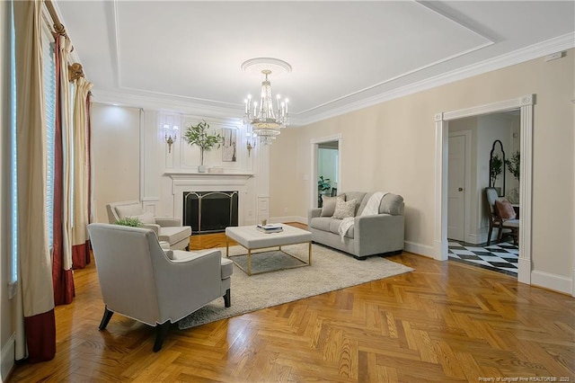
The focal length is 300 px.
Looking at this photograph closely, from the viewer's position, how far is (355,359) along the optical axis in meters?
1.94

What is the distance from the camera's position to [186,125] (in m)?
6.25

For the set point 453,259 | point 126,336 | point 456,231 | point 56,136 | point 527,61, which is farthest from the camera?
point 456,231

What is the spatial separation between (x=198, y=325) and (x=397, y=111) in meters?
4.39

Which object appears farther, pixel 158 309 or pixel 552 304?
pixel 552 304

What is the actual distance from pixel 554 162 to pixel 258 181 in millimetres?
5274

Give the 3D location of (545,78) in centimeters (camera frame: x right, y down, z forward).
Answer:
(283, -123, 324)

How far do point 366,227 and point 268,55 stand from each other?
2615 mm

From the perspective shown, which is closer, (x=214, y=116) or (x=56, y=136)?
(x=56, y=136)

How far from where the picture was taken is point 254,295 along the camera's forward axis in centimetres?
295

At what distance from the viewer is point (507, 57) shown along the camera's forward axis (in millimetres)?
3514

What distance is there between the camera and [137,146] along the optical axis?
5.70 m

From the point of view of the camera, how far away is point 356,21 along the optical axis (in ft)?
9.15

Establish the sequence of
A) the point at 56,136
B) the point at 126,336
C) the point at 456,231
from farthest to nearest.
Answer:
the point at 456,231 > the point at 56,136 > the point at 126,336

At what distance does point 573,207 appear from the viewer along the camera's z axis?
304 cm

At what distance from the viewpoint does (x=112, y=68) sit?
409 cm

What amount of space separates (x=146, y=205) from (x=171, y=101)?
2.08 meters

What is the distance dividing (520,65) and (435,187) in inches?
69.7

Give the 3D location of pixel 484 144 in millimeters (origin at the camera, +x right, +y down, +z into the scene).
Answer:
(3746, -896, 5613)

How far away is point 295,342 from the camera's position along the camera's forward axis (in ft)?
6.98

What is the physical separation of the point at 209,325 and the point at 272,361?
70 centimetres

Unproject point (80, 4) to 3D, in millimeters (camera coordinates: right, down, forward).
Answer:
(-1796, -1616, 2562)

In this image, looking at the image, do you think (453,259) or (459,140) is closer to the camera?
(453,259)
